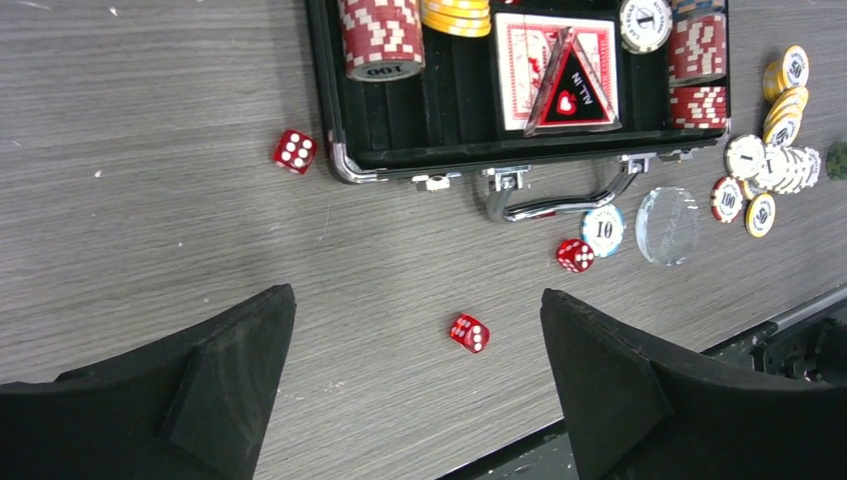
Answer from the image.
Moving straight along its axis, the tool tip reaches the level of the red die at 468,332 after 1.7 inches.
